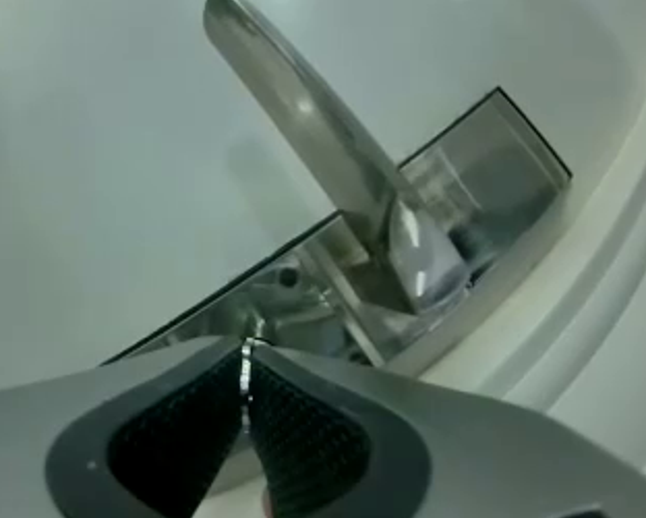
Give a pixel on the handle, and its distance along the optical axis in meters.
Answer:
(297, 123), 0.088 meters

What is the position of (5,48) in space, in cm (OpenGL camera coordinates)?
(-26.4, 16.6, -13.8)

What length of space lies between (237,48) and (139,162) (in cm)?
9.6

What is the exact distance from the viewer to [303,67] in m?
0.084

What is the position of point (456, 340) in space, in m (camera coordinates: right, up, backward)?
(0.064, -0.040, -0.152)

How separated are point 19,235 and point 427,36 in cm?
28.8

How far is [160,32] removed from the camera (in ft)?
0.498

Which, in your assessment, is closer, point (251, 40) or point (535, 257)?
point (251, 40)

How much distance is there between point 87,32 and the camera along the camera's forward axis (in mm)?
147

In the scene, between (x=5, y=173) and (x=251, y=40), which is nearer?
(x=251, y=40)

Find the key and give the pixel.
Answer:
(247, 344)

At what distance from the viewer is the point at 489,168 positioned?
0.522ft

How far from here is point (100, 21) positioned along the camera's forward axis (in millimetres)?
148

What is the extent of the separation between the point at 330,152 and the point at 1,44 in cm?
31.6

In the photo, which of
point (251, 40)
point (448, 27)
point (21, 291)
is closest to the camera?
point (251, 40)

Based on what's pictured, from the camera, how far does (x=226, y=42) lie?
8.8 cm

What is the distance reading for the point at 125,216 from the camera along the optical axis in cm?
14.4

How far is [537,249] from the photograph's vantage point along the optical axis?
0.520 ft

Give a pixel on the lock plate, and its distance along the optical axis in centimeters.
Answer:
(485, 179), 15.9 centimeters

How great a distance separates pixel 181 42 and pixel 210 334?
6.95 inches
